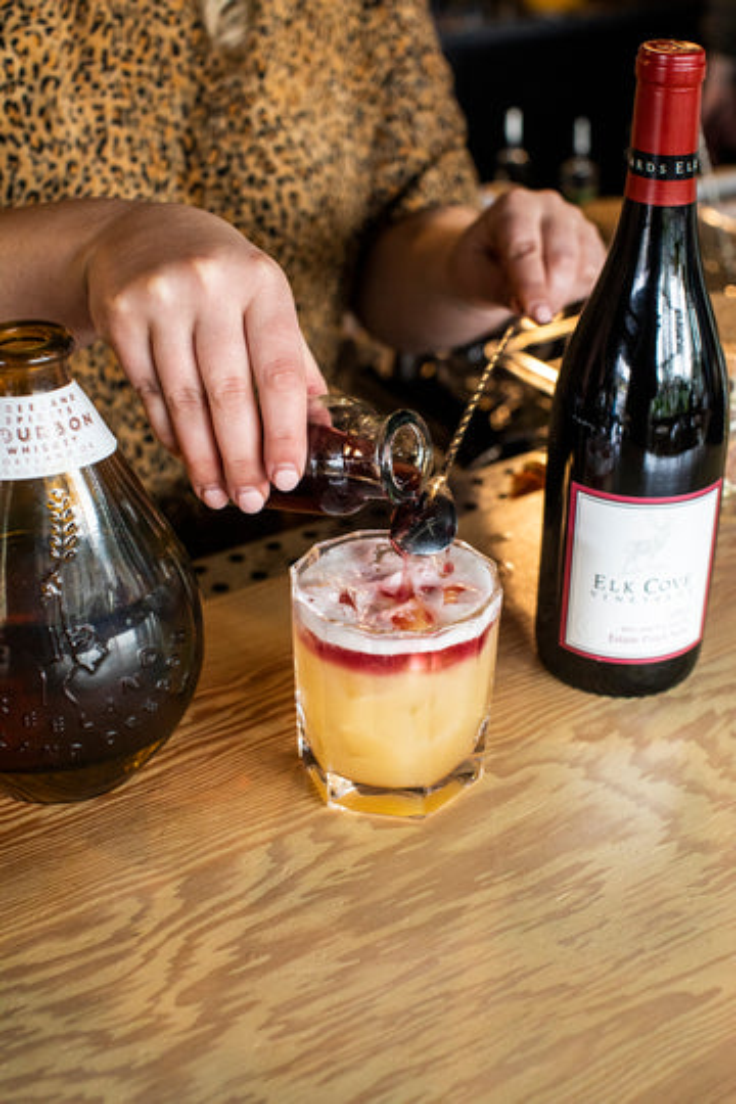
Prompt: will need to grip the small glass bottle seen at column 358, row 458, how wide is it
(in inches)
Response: About 2.0 in

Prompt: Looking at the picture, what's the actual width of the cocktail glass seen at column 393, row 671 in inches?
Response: About 3.4 in

